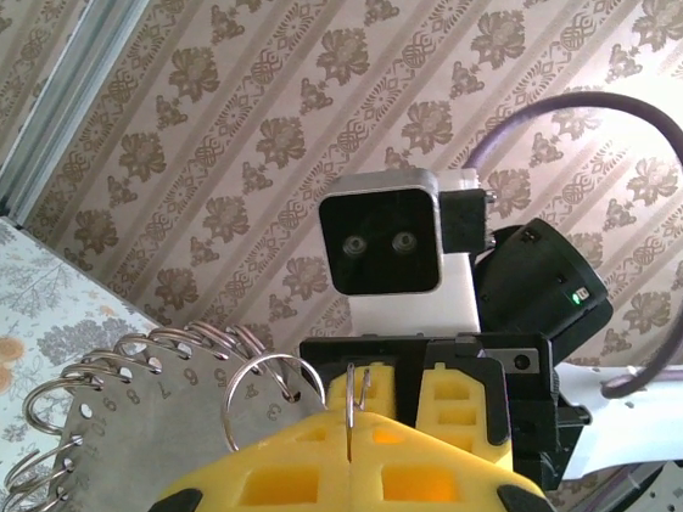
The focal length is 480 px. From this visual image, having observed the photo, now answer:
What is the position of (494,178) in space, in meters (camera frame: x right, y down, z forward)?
(0.207, -0.105, 0.639)

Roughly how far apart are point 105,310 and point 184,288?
0.426 ft

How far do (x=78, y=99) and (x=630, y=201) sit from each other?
0.750 meters

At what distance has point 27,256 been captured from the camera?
58.2 cm

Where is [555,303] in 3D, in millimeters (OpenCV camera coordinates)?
(109, 24, 240)

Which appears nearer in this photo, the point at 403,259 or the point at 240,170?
the point at 403,259

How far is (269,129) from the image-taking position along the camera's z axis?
63.3 centimetres

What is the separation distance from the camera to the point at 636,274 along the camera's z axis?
2.200ft

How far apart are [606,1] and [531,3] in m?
0.090

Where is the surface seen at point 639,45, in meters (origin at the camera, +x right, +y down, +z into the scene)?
(0.369, -0.260, 0.584)

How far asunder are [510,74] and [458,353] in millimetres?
541

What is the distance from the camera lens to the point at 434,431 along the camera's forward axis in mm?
128

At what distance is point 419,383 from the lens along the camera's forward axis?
0.174 m

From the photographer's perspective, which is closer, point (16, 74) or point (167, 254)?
point (16, 74)

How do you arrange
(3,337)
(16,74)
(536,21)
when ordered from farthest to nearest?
1. (536,21)
2. (16,74)
3. (3,337)

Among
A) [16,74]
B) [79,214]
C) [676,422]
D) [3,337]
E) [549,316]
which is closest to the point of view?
[549,316]

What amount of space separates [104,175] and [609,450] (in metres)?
0.664

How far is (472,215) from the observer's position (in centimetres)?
16.7

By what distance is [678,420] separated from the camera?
0.307 m

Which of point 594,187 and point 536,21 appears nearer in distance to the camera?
point 536,21

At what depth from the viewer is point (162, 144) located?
645 millimetres

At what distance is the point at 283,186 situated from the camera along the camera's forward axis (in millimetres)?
655

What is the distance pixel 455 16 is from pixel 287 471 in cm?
62.6
